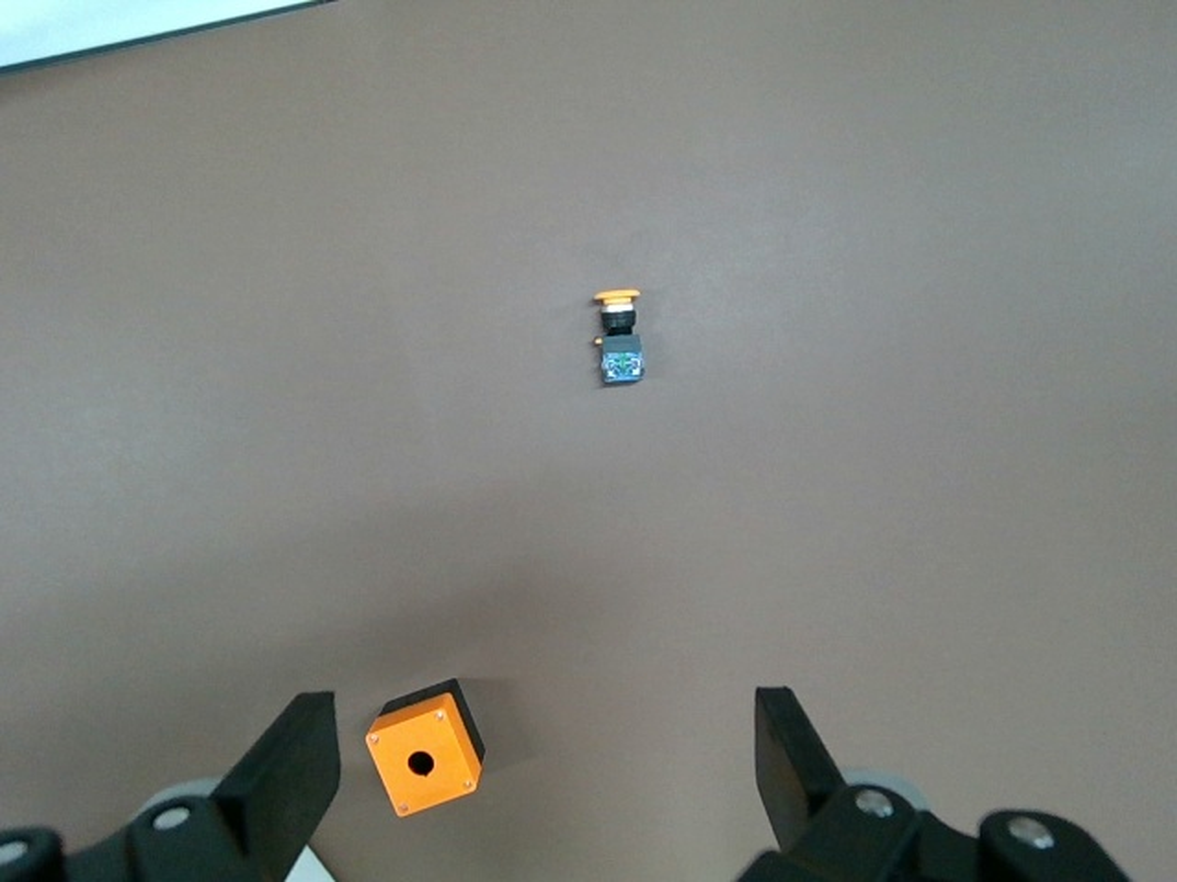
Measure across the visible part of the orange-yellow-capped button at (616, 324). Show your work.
Actual size ≈ 7.6 cm
Edge pixels: (614, 291), (622, 383)
Apparent size = sqrt((622 - 614)^2 + (383 - 291)^2) = 92 px
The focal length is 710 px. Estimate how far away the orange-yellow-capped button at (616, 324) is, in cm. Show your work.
Depth = focal length * actual size / apparent size = 710 * 7.6 / 92 = 58.7 cm
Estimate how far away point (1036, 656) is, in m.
0.655
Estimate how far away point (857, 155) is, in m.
0.612
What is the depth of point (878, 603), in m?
0.649
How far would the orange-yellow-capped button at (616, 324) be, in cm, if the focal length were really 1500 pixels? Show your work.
Depth = focal length * actual size / apparent size = 1500 * 7.6 / 92 = 123.9 cm
